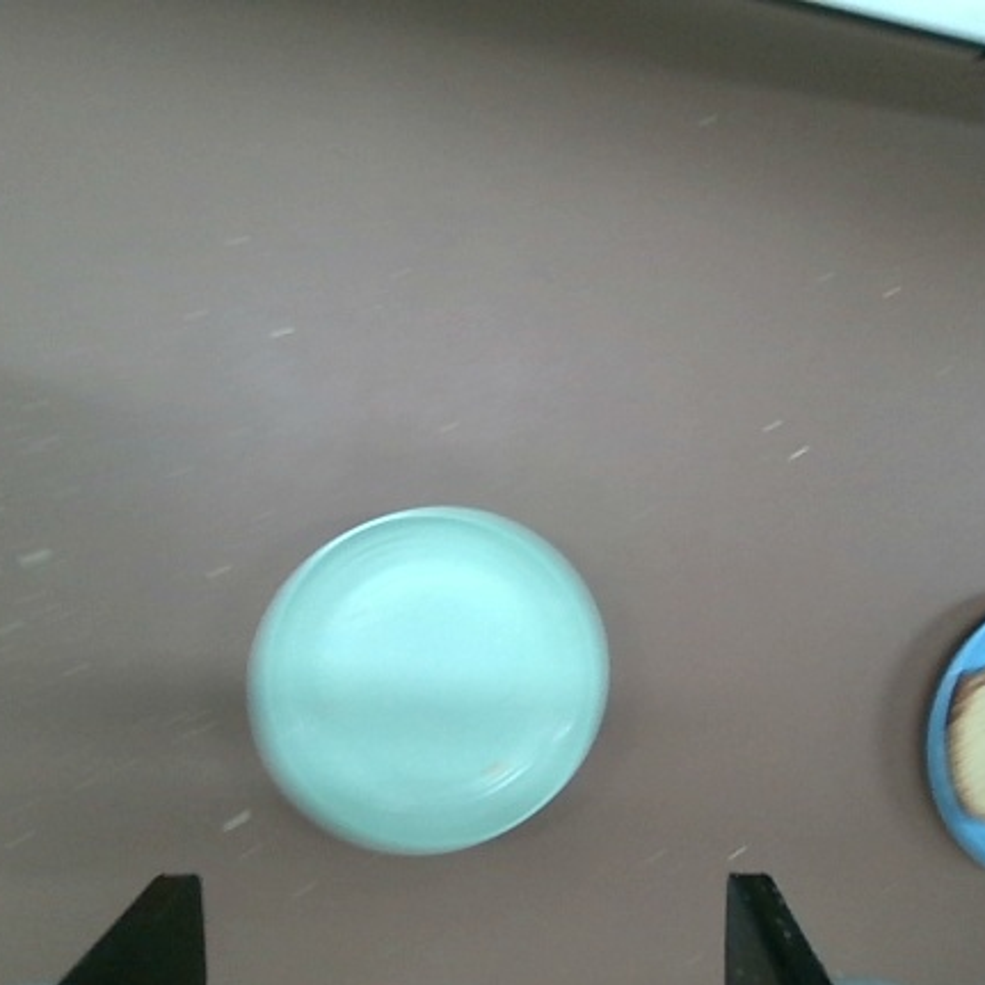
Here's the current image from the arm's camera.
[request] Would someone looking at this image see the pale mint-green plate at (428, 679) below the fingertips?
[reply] No.
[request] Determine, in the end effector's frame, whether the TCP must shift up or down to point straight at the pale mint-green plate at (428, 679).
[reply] Move the gripper down.
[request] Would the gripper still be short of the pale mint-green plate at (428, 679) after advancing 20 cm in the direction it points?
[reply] Yes
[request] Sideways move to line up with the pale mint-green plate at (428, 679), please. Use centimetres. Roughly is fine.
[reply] Approximately 5 cm left.
